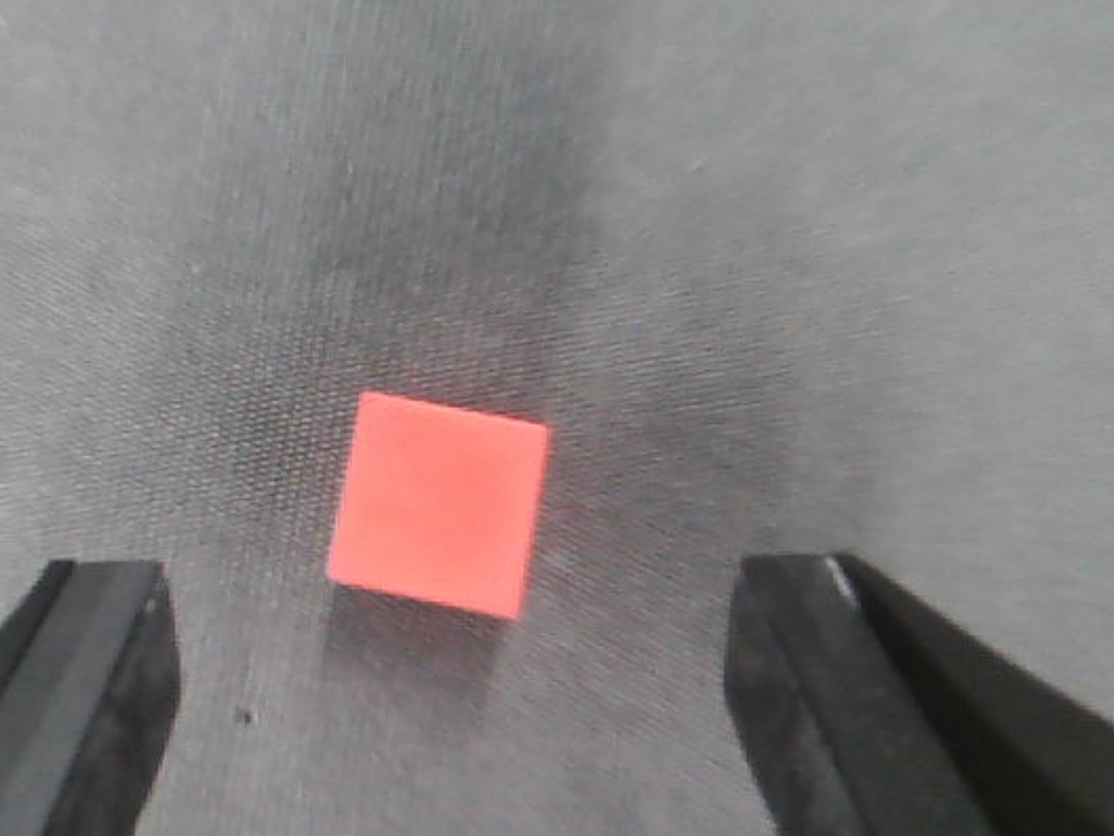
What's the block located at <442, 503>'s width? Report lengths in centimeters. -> That'd be about 3.5 cm.
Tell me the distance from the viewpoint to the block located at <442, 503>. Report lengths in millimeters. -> Somewhere near 182 mm.
